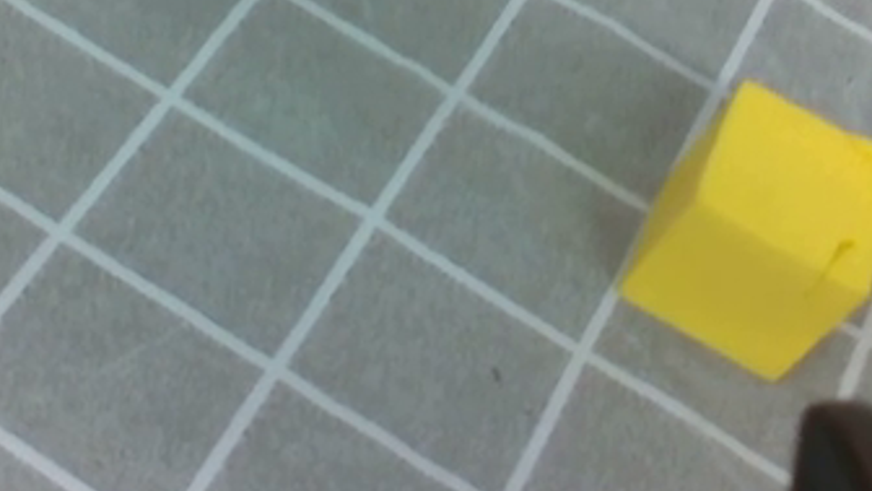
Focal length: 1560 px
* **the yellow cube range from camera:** 11in
